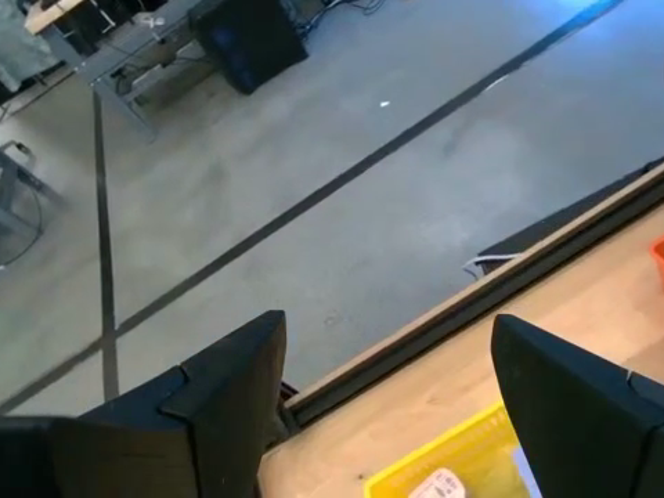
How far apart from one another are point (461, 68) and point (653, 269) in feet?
6.12

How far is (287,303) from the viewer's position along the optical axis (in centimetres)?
167.0

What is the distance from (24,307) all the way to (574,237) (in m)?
2.75

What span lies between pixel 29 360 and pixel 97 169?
1.34 m

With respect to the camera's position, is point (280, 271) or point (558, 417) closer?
point (558, 417)

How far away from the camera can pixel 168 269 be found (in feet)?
6.84

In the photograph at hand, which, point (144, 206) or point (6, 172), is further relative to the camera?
point (6, 172)

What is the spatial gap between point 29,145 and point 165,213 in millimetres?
2196

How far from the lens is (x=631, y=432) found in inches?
2.31

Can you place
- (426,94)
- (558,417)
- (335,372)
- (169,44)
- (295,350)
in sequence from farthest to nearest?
1. (169,44)
2. (426,94)
3. (295,350)
4. (335,372)
5. (558,417)

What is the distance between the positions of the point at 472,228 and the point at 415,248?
8.04 inches

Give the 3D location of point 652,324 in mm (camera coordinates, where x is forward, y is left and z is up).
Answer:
(364, -269, -63)

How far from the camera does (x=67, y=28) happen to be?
2383 mm

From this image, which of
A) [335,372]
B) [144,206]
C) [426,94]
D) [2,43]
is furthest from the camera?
[2,43]

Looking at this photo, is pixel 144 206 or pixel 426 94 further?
pixel 144 206

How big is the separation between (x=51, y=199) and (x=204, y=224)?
59.41 inches

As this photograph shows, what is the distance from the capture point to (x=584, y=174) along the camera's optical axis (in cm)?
145.5

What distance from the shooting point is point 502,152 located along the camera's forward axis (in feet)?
5.42

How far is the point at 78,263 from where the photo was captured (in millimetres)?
2432

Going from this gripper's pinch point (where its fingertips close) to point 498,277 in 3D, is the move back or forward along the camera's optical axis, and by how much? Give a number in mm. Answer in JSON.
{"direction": "forward", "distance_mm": 319}

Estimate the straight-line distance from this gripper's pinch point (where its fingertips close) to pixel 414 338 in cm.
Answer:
34.1

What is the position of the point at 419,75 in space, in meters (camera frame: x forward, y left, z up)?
(2.124, -0.420, 0.826)

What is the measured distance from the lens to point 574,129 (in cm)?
157.5

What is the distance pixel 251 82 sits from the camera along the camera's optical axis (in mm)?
2665

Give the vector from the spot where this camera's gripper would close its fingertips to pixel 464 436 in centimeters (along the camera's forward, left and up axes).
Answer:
(22.5, -8.7, -12.2)

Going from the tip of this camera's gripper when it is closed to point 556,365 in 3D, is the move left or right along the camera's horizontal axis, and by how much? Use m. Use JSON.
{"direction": "right", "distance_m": 0.026}

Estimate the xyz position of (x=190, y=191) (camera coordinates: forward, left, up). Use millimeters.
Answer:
(2367, 739, 299)
